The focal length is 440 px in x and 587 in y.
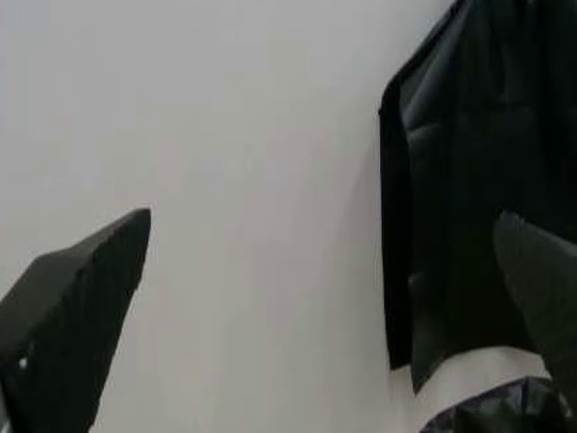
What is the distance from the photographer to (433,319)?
52.9cm

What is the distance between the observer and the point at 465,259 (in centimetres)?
54.8

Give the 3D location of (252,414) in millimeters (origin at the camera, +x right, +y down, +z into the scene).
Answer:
(-48, 201, 587)

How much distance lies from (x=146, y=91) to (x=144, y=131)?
0.035 m

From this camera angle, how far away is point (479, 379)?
0.596m

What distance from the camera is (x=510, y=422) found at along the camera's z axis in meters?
0.367

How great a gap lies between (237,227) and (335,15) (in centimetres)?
21.9

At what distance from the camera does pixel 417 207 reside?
0.482 meters

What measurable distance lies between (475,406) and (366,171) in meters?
0.243

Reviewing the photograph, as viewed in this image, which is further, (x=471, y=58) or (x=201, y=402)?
(x=201, y=402)

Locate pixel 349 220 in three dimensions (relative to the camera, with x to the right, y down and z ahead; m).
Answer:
(0.077, 0.004, 0.546)

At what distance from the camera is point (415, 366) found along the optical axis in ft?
1.681

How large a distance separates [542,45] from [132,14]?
1.523 ft

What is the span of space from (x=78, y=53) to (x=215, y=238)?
8.76 inches

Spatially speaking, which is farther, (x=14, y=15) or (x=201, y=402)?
(x=201, y=402)

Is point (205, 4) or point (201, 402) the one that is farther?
point (201, 402)

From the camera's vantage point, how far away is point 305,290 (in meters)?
0.560

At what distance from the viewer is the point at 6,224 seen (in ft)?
1.717

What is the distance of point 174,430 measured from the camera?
23.00 inches

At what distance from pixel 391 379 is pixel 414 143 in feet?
0.836

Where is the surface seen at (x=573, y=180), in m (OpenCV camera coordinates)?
(0.331, -0.031, 0.506)
